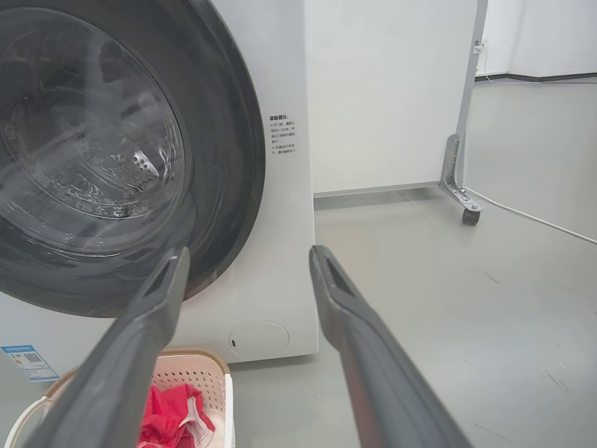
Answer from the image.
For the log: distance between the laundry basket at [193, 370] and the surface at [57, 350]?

27.0 centimetres

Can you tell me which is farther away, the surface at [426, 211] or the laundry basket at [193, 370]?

the surface at [426, 211]

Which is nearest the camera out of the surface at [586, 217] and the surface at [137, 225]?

the surface at [137, 225]

